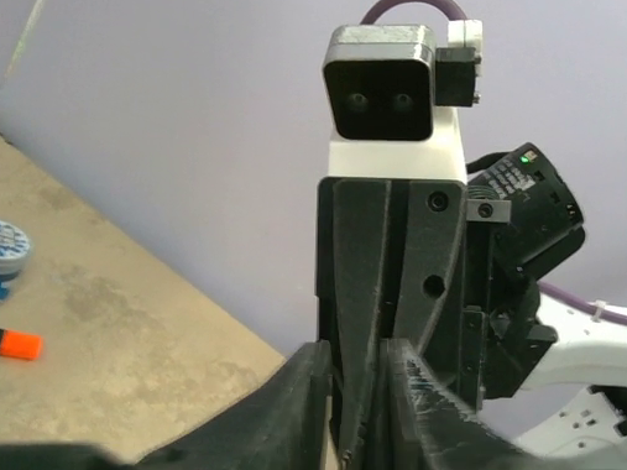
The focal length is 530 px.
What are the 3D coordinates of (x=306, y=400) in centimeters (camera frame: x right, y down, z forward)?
(-0.1, 3.2, 10.2)

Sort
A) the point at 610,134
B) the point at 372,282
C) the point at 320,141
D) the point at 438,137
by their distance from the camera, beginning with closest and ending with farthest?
the point at 372,282 → the point at 438,137 → the point at 610,134 → the point at 320,141

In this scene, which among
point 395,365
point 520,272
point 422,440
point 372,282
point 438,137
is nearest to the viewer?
point 422,440

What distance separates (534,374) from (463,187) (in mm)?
205

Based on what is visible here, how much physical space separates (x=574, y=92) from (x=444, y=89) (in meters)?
0.520

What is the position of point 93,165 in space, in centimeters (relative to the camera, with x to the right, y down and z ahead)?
(-32.4, -10.3, 84.7)

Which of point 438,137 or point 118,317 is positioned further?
point 118,317

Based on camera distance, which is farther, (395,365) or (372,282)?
(372,282)

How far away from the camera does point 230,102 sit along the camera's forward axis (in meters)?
0.757

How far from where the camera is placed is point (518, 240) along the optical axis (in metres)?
0.268

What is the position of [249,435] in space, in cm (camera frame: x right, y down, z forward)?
(-0.9, 3.0, 8.0)

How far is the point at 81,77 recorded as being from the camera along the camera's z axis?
0.812 meters

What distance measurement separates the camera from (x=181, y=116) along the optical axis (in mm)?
785

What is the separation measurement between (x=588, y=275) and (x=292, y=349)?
1.489 ft

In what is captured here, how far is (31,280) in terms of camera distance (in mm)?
646

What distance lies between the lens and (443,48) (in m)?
0.199

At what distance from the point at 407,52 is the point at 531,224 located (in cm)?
12.1

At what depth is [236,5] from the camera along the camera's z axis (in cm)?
71.8

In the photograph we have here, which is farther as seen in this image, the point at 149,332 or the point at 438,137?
the point at 149,332

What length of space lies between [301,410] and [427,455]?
33 mm

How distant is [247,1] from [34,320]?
0.459 meters

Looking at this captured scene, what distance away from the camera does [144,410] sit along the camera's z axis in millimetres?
594

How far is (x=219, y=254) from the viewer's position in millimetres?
832
